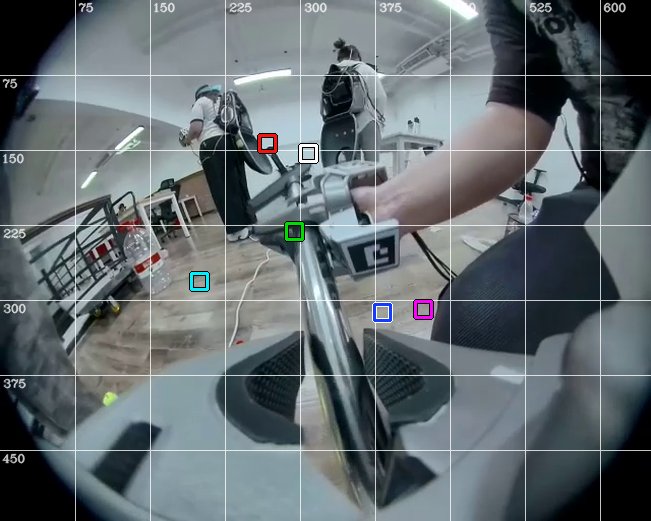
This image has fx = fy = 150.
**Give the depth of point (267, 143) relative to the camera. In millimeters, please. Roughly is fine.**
3776

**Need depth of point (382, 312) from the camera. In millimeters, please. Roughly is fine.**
493

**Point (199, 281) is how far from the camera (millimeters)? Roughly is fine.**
809

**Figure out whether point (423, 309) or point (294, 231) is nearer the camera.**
point (294, 231)

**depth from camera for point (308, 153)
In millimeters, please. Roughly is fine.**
4196

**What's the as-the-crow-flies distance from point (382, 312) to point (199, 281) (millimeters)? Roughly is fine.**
1060

